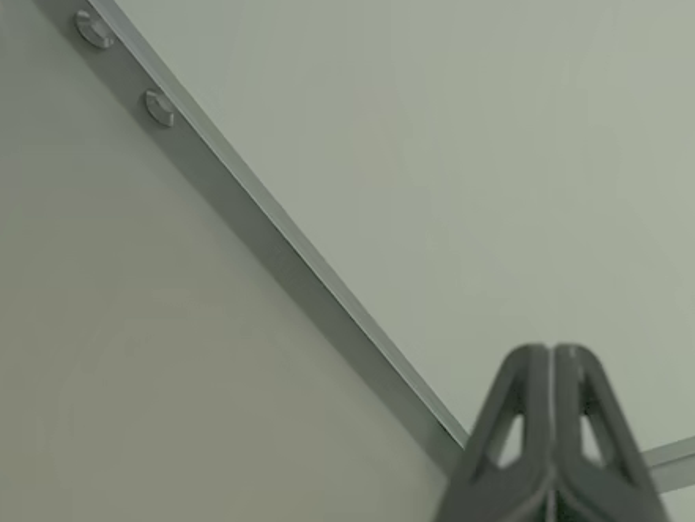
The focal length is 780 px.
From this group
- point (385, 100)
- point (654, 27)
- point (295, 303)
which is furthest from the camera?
point (295, 303)

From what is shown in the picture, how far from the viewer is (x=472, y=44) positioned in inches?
24.52

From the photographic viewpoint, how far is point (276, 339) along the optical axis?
31.35 inches

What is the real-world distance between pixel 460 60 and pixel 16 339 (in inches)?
15.03

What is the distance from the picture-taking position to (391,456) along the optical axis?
0.865 meters

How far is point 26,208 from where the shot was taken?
2.095 ft

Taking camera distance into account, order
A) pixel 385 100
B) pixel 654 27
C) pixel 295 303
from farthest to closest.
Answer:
pixel 295 303
pixel 385 100
pixel 654 27

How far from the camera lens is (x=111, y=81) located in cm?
76.5

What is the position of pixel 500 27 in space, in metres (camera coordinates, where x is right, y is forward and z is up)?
(0.119, 0.607, 0.181)

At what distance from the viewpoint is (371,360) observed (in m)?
0.910

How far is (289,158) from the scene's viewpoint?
0.728 metres

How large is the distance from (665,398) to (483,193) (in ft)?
1.000

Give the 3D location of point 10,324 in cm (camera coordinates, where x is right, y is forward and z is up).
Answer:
(-22.4, 58.8, -4.5)

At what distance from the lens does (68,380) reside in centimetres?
60.3

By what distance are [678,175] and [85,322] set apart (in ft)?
1.595

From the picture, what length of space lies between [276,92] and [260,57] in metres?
0.030

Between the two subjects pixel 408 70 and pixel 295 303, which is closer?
pixel 408 70

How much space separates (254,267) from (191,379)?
0.160 meters

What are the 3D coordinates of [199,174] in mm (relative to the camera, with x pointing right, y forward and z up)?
(-136, 807, 81)

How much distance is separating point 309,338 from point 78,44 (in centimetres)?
33.7

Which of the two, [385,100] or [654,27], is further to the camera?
[385,100]

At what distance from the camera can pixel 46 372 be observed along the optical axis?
594 mm
